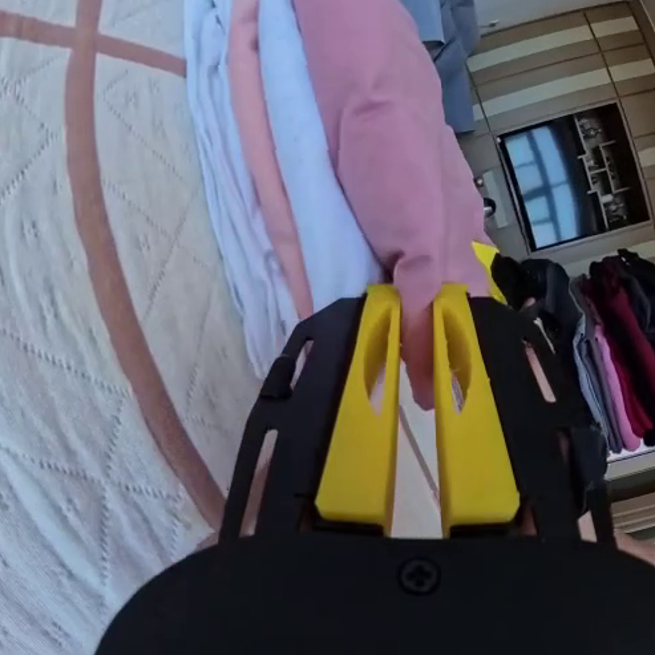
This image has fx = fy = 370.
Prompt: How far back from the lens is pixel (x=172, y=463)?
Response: 119 mm.

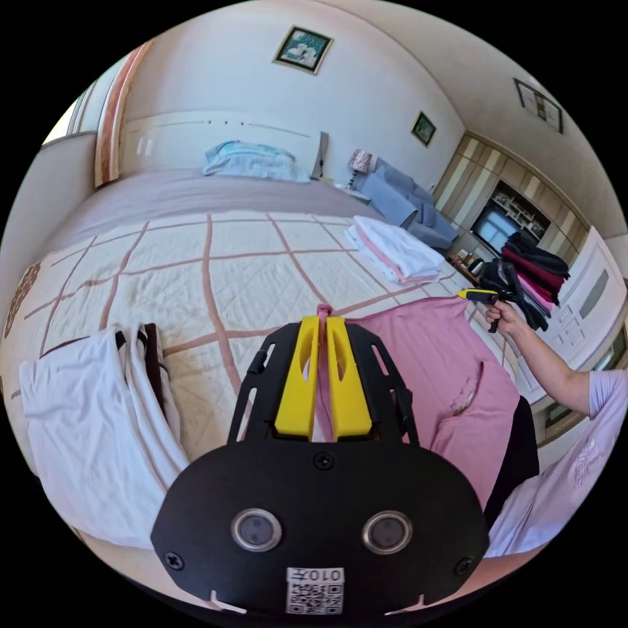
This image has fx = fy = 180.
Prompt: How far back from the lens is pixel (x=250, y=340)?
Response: 233 mm.

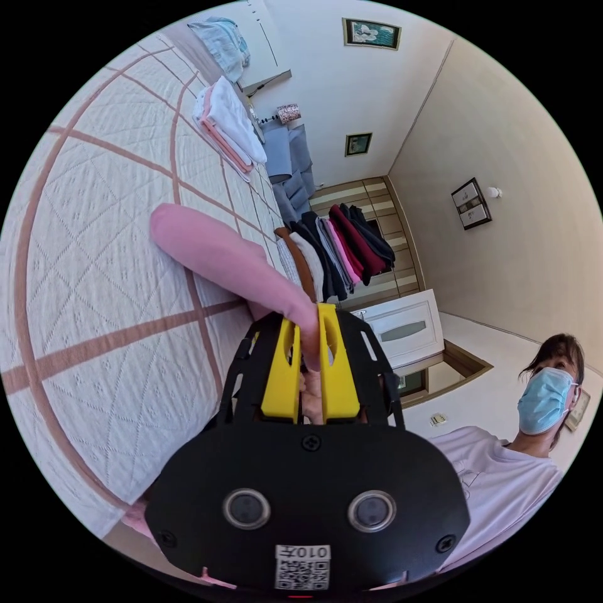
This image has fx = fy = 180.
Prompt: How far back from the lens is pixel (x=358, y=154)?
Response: 2405 mm.

